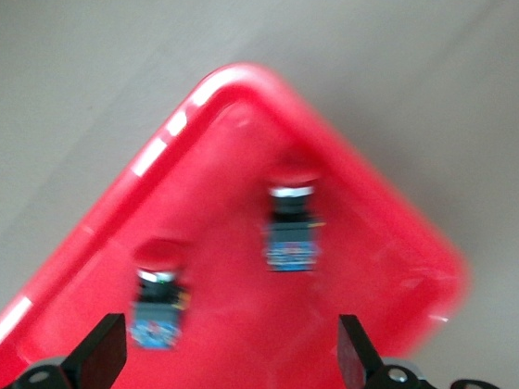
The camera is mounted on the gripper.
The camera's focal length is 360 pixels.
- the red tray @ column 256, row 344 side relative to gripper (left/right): right
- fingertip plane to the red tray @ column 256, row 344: 0.141 m
